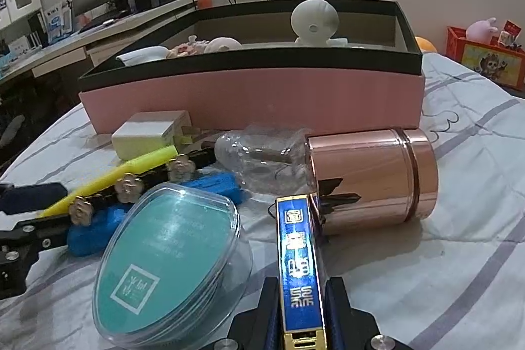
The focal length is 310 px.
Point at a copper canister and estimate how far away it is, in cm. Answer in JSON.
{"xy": [378, 178], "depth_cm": 11.7}
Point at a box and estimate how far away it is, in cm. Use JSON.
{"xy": [495, 62], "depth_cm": 90.2}
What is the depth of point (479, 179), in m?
0.155
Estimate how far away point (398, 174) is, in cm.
11.8
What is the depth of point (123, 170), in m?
0.153
